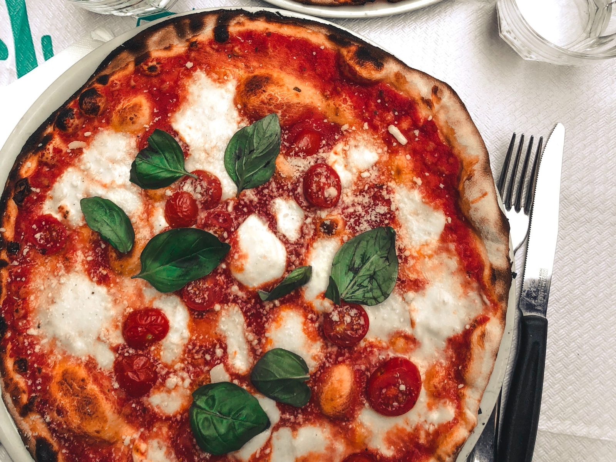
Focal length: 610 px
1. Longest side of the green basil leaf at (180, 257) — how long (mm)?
It's about 52 mm long.
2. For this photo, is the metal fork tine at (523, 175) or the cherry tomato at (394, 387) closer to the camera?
That's the cherry tomato.
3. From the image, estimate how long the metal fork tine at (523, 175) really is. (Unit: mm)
Approximately 51 mm.
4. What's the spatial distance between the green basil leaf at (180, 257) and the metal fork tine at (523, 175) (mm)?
It comes to 232 mm.
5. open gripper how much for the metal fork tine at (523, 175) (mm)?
roughly 4 mm
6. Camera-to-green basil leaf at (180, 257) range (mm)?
326 mm, roughly.
